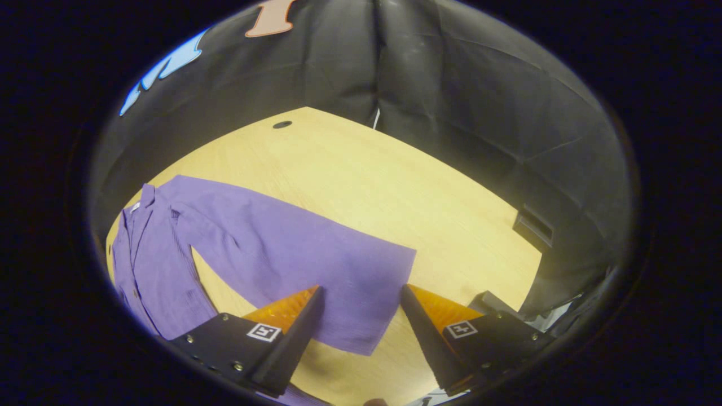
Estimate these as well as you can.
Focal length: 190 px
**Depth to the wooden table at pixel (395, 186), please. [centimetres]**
25.2 centimeters

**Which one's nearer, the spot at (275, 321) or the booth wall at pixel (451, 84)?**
the spot at (275, 321)

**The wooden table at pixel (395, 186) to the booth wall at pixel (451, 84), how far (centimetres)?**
42.4 centimeters

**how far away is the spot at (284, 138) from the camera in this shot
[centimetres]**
35.2 centimeters

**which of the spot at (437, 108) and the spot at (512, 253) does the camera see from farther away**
the spot at (437, 108)

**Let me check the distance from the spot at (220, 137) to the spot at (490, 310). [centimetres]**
71.9 centimeters

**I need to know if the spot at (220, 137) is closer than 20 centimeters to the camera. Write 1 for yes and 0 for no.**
0

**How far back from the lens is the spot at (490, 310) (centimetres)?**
11.1 centimeters

